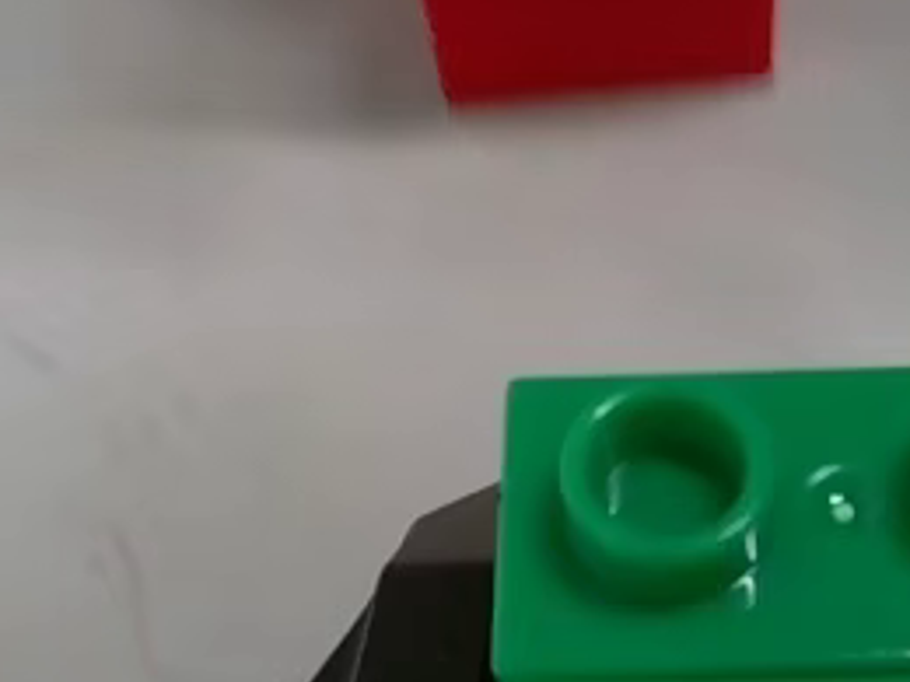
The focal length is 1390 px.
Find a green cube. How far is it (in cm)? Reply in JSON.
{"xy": [908, 515], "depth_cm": 7.0}
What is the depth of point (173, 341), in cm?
12.0
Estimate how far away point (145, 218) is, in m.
0.127
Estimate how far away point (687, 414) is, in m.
0.071
